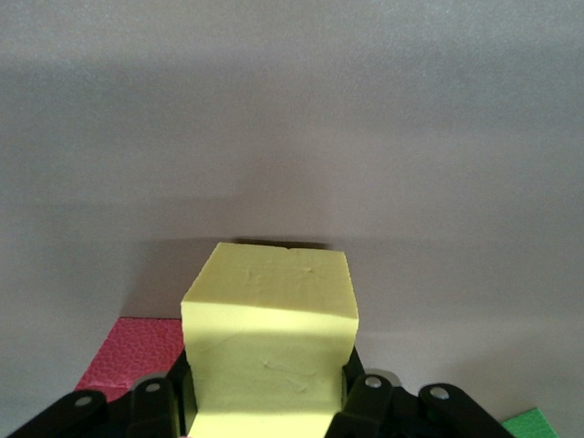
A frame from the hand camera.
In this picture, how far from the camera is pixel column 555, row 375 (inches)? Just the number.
9.0

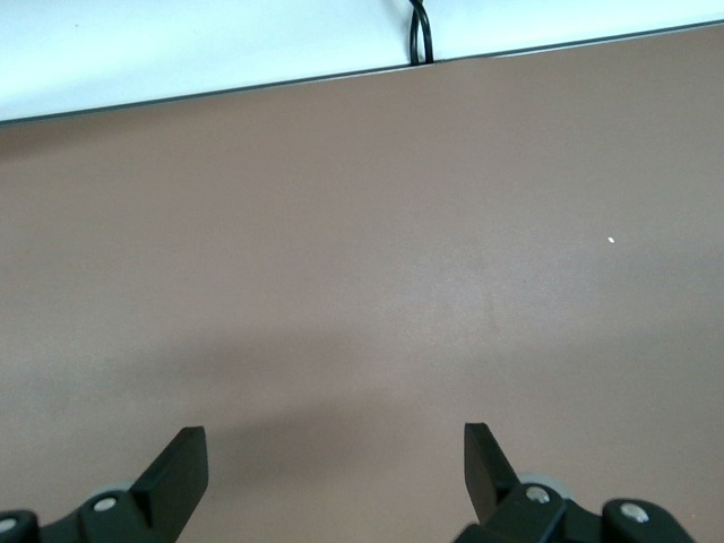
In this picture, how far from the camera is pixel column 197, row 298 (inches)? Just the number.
12.6

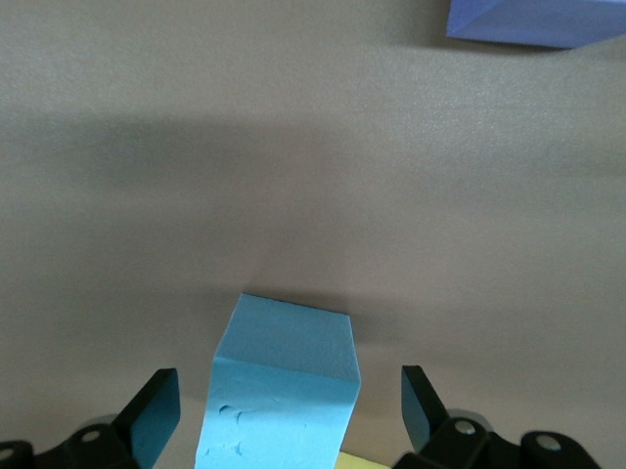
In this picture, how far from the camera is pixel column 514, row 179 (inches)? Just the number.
7.3

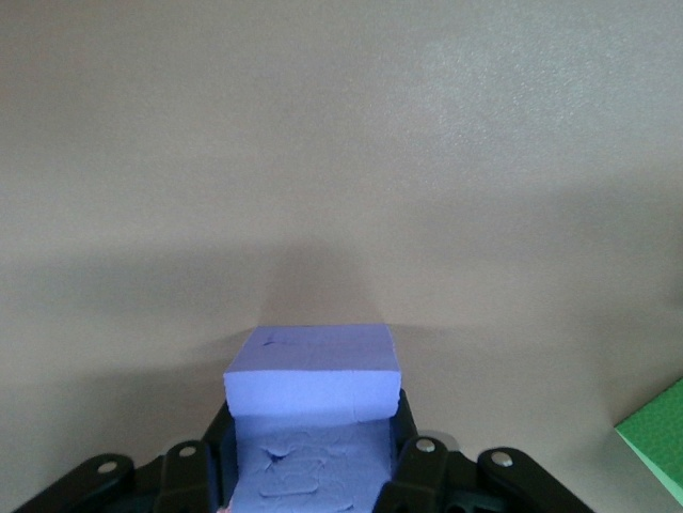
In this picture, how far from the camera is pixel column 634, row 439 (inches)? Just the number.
7.3

